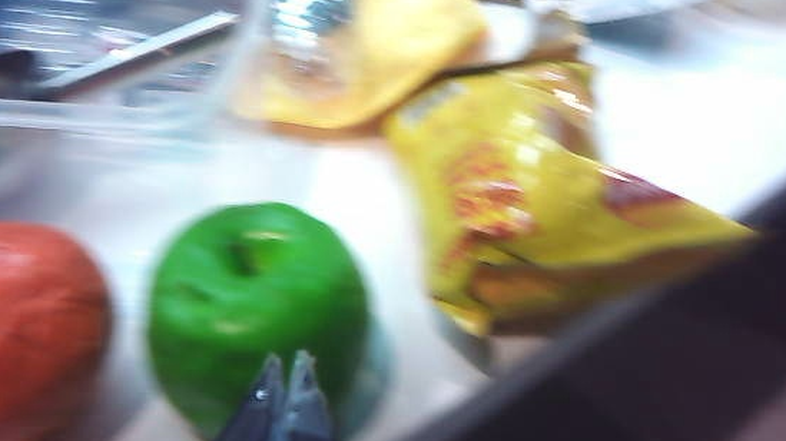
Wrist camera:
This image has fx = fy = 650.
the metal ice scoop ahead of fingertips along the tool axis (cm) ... 22.9
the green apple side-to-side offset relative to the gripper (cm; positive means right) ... -2.1
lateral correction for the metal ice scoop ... left
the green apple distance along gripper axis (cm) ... 8.8
